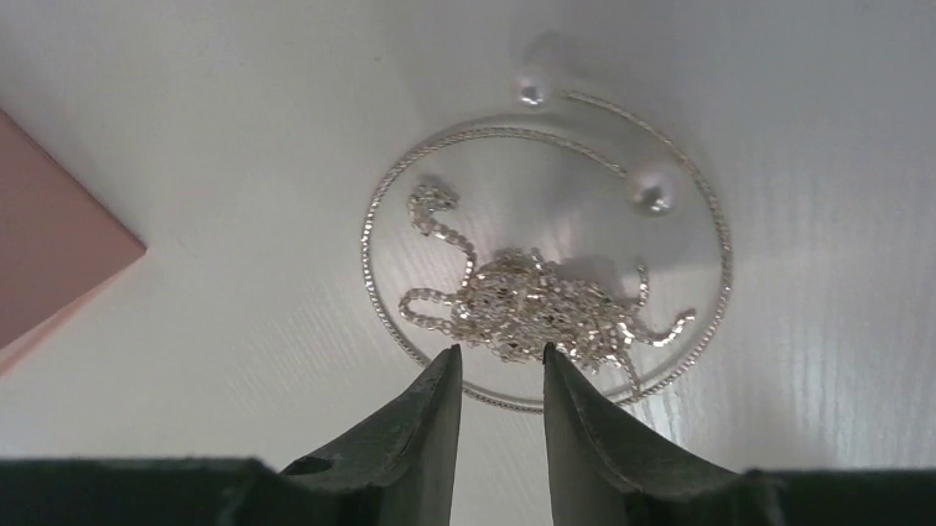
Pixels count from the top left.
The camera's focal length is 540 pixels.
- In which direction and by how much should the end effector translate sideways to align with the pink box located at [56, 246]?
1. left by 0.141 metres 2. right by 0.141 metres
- 1.
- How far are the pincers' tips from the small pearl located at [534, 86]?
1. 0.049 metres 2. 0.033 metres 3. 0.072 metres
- 3.
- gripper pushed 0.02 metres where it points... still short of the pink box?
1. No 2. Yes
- 2.
